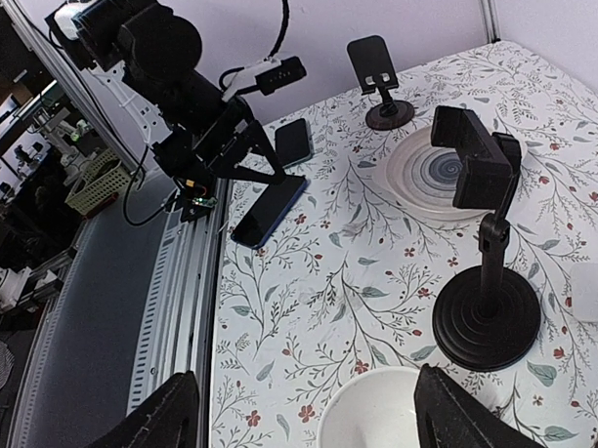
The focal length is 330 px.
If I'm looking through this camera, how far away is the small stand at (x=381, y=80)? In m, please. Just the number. 0.529
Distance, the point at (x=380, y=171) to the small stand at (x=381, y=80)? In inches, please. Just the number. 6.8
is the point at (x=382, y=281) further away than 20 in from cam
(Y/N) N
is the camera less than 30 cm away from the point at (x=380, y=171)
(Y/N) N
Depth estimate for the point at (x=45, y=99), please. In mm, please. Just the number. 744
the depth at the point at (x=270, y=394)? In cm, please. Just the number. 33.3
